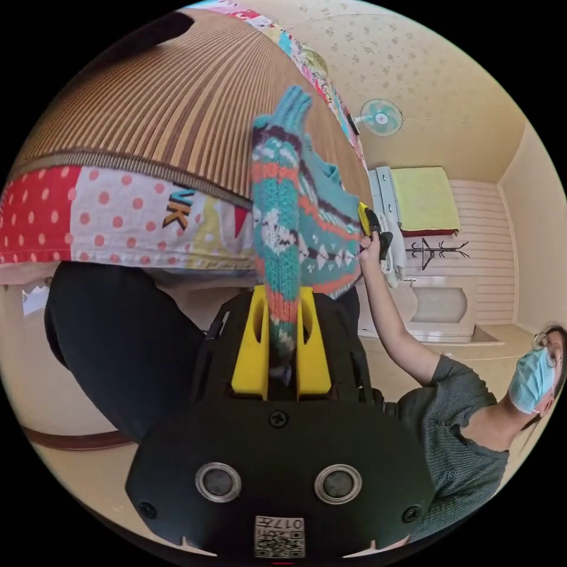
1. From the camera, how far is pixel (411,258)?
1. 4668 millimeters 2. 2356 millimeters 3. 1674 millimeters 4. 3316 millimeters
2
2. From the camera, how far is pixel (419,227)?
1. 1955 millimeters 2. 1340 millimeters 3. 2851 millimeters 4. 919 millimeters
1
3. From the camera, how far is pixel (244,149)?
1. 629 millimeters 2. 180 millimeters 3. 336 millimeters
2
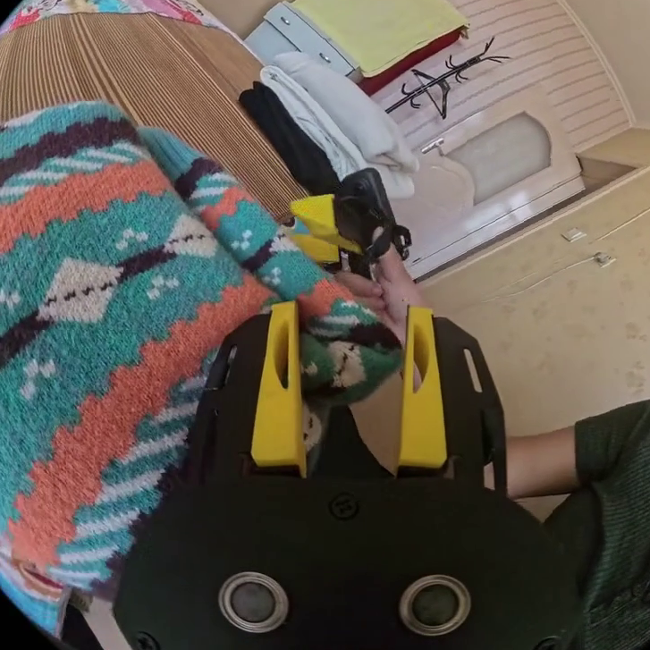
4. From the camera, how far is pixel (246,449)?
1. 14 millimeters 2. 31 millimeters 3. 67 millimeters
3
5. From the camera, how far is pixel (472,168)?
1. 3186 millimeters 2. 1886 millimeters 3. 1117 millimeters 4. 5380 millimeters
2
6. From the camera, how far is pixel (488,186)?
1. 3307 millimeters 2. 1942 millimeters
2
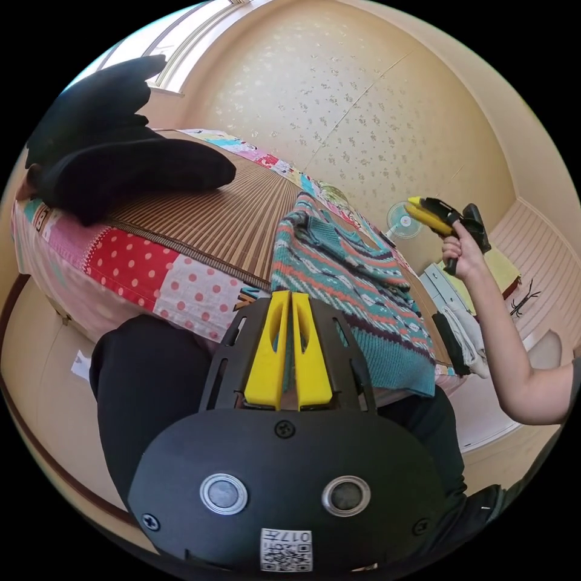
7. From the camera, how far is pixel (291,266)?
1. 125 millimeters 2. 267 millimeters 3. 571 millimeters
2
8. From the camera, how far is pixel (249,252)?
1. 286 millimeters 2. 576 millimeters 3. 142 millimeters
1
9. From the camera, how far is pixel (301,151)?
1. 13329 millimeters 2. 2978 millimeters 3. 1408 millimeters 4. 6300 millimeters
3
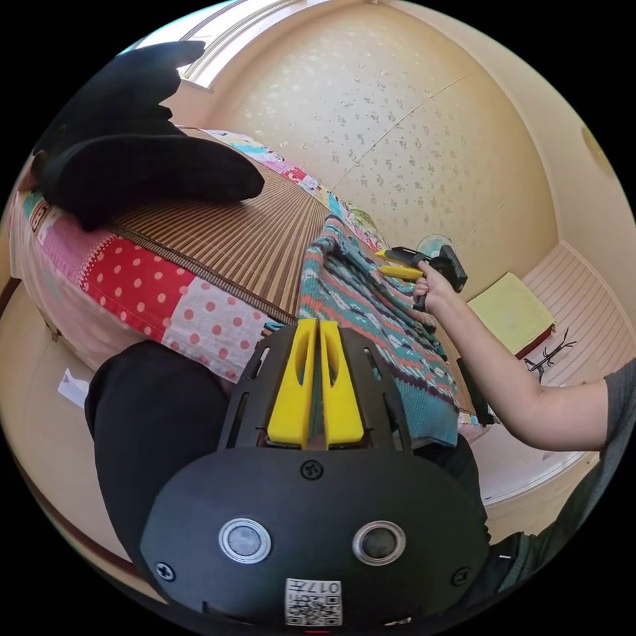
10. From the camera, how far is pixel (214,193)?
1. 139 millimeters 2. 267 millimeters
2
11. From the camera, how far is pixel (347,169)?
1. 706 millimeters 2. 1413 millimeters
2
12. From the camera, how far is pixel (389,184)?
1. 1468 millimeters 2. 3053 millimeters 3. 706 millimeters
1
